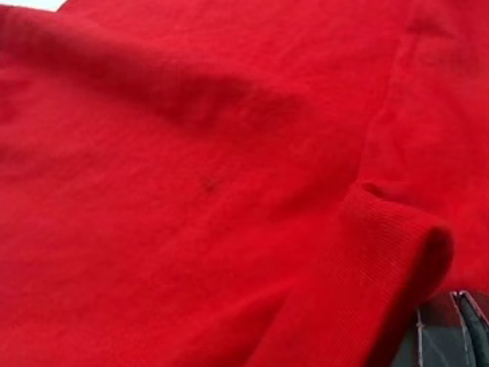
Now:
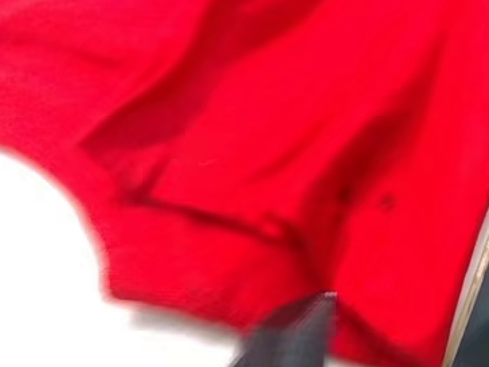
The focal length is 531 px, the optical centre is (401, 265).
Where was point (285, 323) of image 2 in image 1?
on the gripper
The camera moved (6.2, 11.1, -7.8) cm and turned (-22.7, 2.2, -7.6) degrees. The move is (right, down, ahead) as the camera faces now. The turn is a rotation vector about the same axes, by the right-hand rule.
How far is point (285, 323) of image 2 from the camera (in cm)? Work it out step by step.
Same point in image 1: it moves with the camera, so can't triangulate
Estimated depth ≈ 8.1 cm
